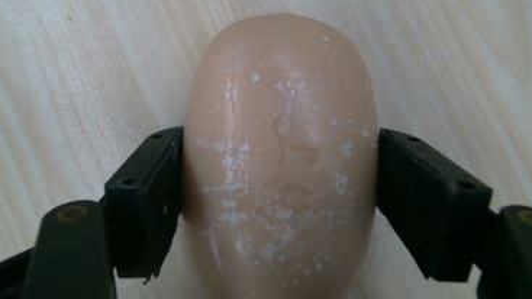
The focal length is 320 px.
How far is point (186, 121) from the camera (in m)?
0.083
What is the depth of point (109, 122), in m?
0.107
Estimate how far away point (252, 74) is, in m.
0.075
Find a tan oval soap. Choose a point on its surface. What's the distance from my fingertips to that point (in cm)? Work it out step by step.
Where the fingertips would meet: pixel (273, 143), depth ≈ 11.2 cm
Tan oval soap: pixel (280, 141), depth ≈ 7.2 cm
Forward = object depth - fingertip depth = 7.2 - 11.2 = -4.0 cm
Right of the fingertips ≈ -0.2 cm
Down from the fingertips ≈ -0.3 cm
Straight-line distance = √(forward² + right² + down²) = √((-4.0)² + (-0.2)² + (-0.3)²) = 4.0 cm
